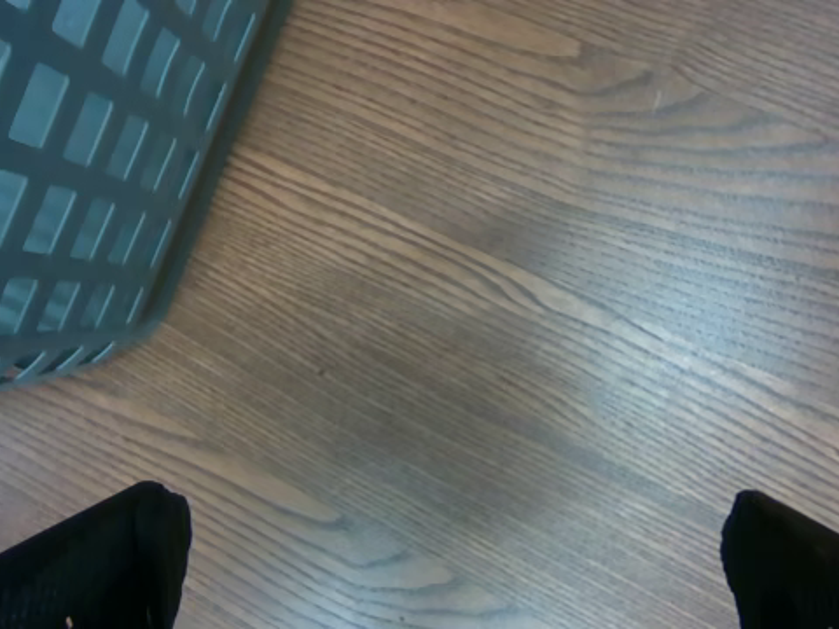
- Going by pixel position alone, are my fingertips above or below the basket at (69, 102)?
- below
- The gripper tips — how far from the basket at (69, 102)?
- 193 millimeters
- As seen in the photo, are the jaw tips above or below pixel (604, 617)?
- above
